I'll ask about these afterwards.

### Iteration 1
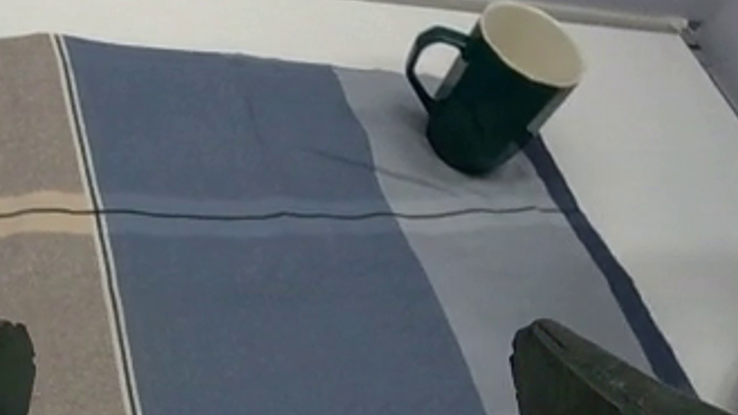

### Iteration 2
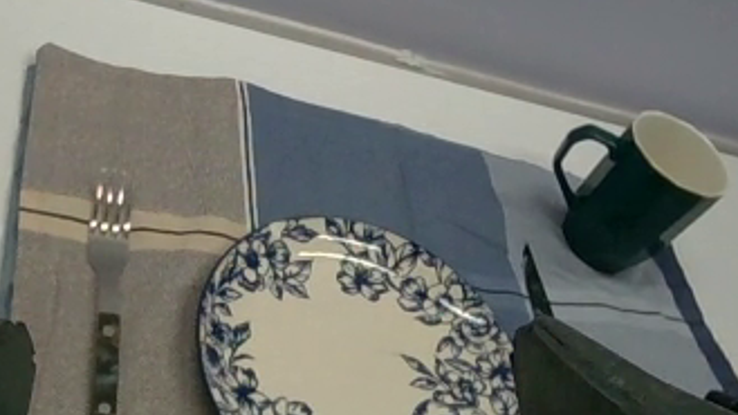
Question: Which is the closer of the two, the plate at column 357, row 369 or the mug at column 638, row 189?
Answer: It's the plate.

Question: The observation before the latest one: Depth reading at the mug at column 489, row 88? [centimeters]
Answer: 60.0 cm, roughly.

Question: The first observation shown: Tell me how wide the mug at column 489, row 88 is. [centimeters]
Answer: It's about 11.3 cm across.

